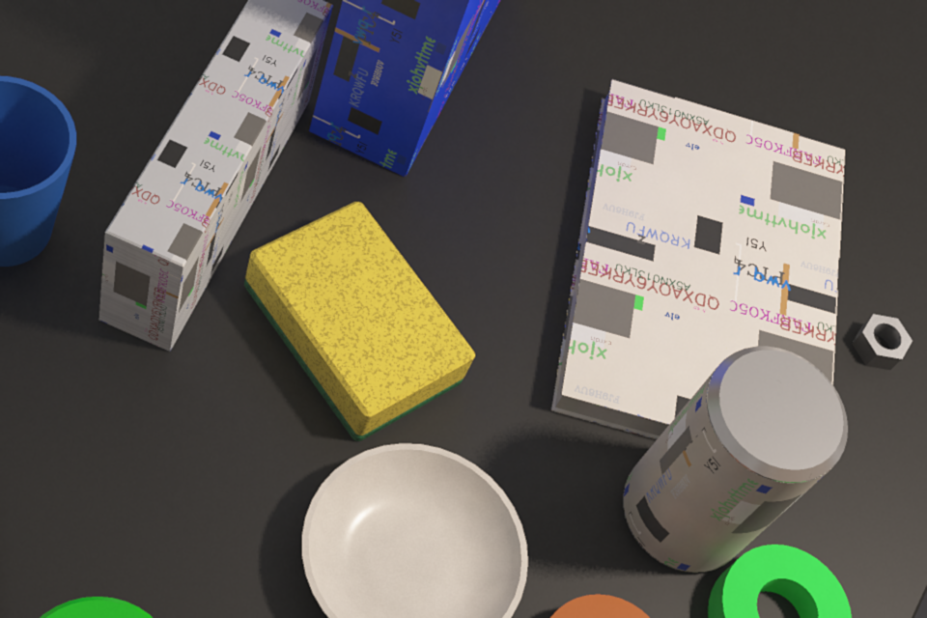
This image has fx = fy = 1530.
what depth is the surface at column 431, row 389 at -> 74.9 cm
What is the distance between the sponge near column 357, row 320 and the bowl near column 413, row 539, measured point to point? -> 10.9 cm
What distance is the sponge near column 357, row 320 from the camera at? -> 74.4 cm
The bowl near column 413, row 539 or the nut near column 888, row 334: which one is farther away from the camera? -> the nut
